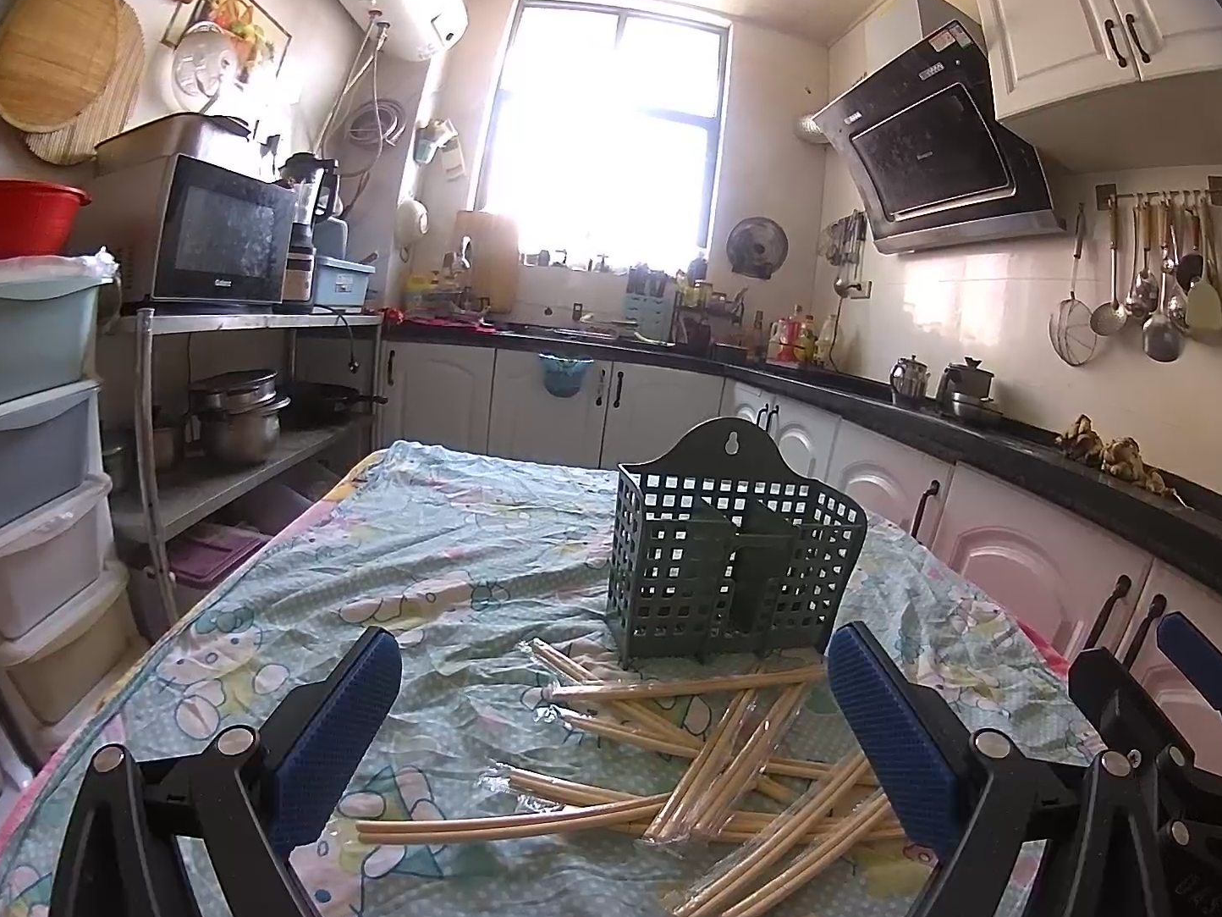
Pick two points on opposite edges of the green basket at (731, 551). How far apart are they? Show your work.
True size ~ 17.3 cm
Edges: (728, 418), (741, 650)
Size in the image = sqrt((741 - 728)**2 + (650 - 418)**2) = 232 px
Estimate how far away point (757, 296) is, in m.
2.233
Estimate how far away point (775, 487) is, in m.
0.407
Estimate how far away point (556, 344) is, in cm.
173.0
